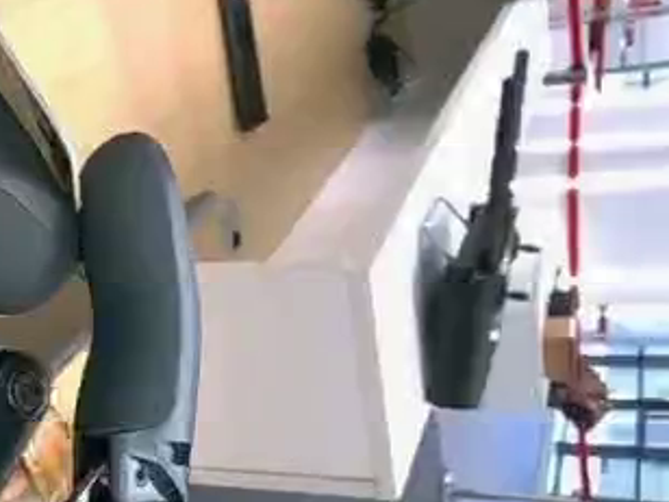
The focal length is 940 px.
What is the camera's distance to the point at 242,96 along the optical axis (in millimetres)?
1202

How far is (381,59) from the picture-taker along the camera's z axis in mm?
1824

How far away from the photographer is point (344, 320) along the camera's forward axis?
2.378 feet

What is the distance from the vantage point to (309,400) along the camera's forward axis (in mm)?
760

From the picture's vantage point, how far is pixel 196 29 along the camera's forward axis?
3.549 ft

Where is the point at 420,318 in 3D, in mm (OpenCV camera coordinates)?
(69, 59, 846)

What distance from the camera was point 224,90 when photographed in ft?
3.80

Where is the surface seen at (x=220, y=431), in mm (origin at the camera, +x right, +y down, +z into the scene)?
(-96, 153, 793)

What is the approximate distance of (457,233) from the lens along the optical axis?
926 mm

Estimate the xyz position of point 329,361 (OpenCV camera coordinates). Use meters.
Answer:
(-0.006, 0.086, 0.742)

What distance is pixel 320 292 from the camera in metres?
0.72

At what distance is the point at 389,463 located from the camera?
2.519 feet
